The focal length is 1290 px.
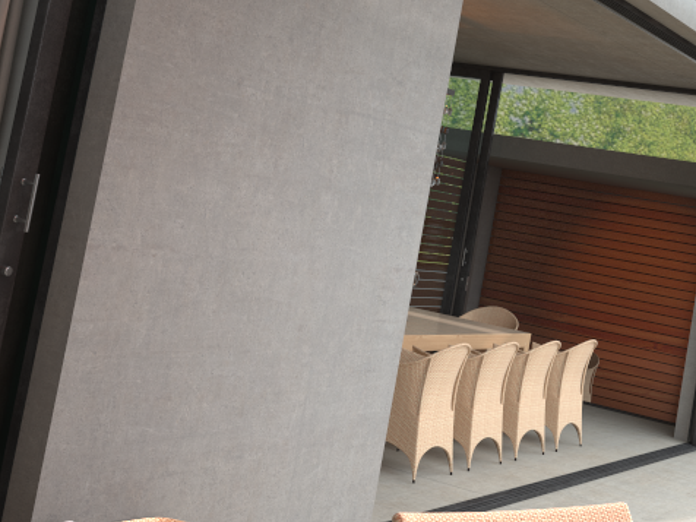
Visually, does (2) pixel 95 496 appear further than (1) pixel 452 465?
No

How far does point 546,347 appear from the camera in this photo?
31.0ft

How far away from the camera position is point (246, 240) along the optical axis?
5047mm

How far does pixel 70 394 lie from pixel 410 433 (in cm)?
400

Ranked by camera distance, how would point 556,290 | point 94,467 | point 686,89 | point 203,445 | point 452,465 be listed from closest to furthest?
point 94,467, point 203,445, point 452,465, point 686,89, point 556,290

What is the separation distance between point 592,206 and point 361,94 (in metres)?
11.8

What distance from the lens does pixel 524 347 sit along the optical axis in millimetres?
10893

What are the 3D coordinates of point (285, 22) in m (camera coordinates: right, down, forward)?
(-0.24, -0.92, 4.99)

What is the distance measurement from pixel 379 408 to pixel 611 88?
8358 mm

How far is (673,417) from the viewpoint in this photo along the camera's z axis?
1621 cm

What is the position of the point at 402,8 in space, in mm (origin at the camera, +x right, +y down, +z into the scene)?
(239, -1122, 5678)

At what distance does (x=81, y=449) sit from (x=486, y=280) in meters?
13.5

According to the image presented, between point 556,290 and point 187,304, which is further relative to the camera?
point 556,290

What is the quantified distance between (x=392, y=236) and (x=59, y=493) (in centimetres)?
206

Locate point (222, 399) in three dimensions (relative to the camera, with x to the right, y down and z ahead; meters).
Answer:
(-0.47, 0.52, 5.12)

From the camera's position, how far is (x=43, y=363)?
173 inches

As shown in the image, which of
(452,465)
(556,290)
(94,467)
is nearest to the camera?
(94,467)

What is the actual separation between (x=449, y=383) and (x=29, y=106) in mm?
4611

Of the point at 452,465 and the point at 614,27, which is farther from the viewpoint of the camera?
the point at 614,27

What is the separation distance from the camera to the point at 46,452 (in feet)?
14.4

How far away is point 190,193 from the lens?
4719mm

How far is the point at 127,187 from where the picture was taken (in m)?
4.44

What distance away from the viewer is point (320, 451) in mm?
5775
